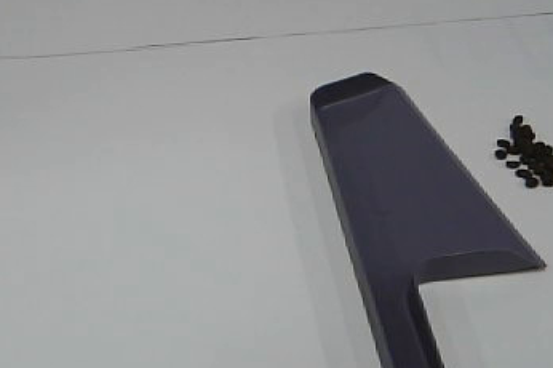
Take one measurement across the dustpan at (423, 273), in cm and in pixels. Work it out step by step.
Actual size ≈ 11.3 cm
Opposite edges: (359, 292), (528, 244)
Size in pixels = √((528 - 359)² + (292 - 244)²) = 176 px
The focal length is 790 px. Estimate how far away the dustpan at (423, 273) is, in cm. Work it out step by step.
Depth = focal length · actual size / size in pixels = 790 · 11.3 / 176 = 50.7 cm
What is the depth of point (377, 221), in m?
0.51
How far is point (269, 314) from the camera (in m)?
0.46
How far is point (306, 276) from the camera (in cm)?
48.0
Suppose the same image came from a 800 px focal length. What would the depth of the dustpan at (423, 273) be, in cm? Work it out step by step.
Depth = focal length · actual size / size in pixels = 800 · 11.3 / 176 = 51.4 cm
